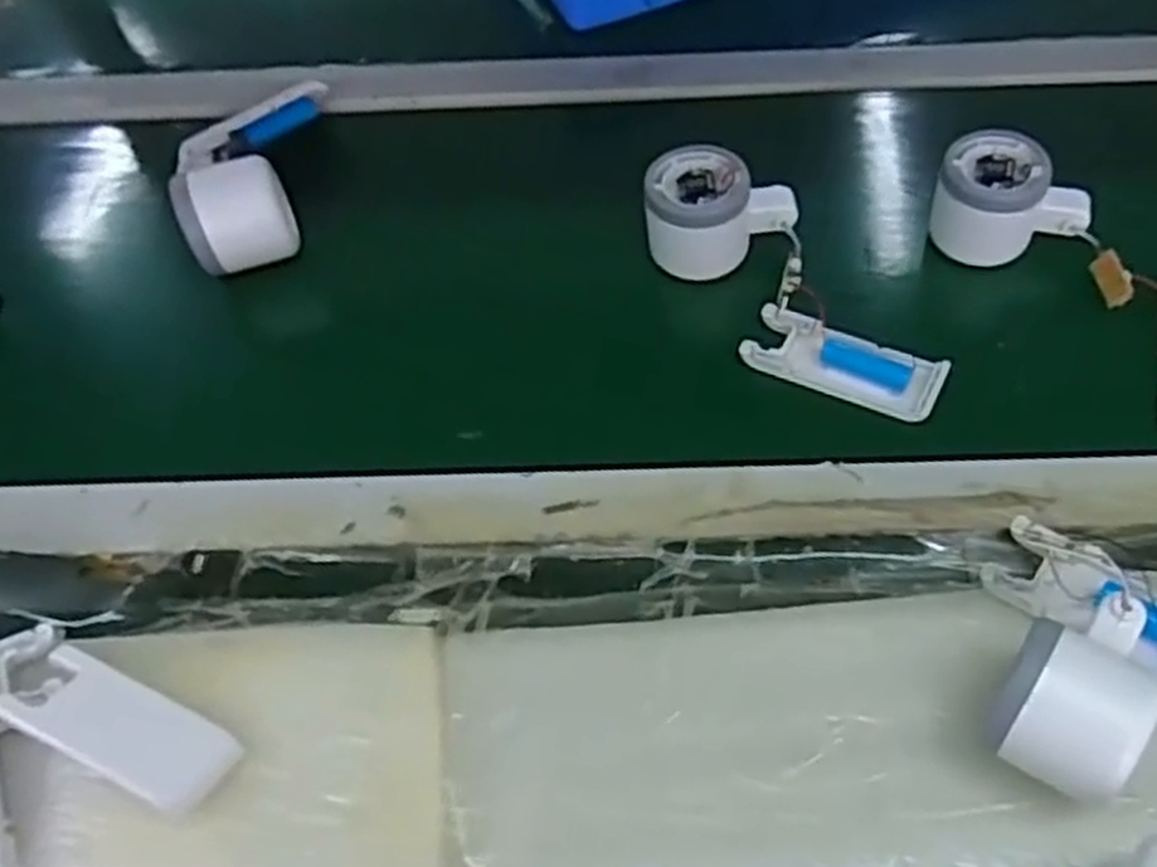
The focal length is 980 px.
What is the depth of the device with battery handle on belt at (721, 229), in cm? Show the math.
Edge pixels: (662, 153), (910, 422)
True span ≈ 19.9 cm
Span in pixels = √((910 - 662)² + (422 - 153)²) = 366 px
Distance = focal length · true span / span in pixels = 980 · 19.9 / 366 = 53.3 cm
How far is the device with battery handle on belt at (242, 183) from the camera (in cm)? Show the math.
Edge pixels: (324, 83), (207, 272)
True span ≈ 13.4 cm
Span in pixels = √((324 - 207)² + (272 - 83)²) = 222 px
Distance = focal length · true span / span in pixels = 980 · 13.4 / 222 = 59.2 cm
